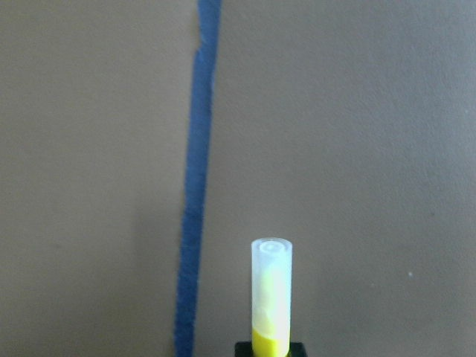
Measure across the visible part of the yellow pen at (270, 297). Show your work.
Physical span: about 1.5 cm
Opposite edges: (252, 297), (290, 297)
Span in the image = 290 - 252 = 38 px
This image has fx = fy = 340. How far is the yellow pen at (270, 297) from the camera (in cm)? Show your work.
Distance from the camera = focal length * physical span / span in the image = 340 * 1.5 / 38 = 13.4 cm
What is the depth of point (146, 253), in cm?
16.2
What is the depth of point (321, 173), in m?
0.16
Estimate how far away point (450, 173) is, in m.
0.15
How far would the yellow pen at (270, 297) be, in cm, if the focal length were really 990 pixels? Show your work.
Distance from the camera = focal length * physical span / span in the image = 990 * 1.5 / 38 = 39.1 cm
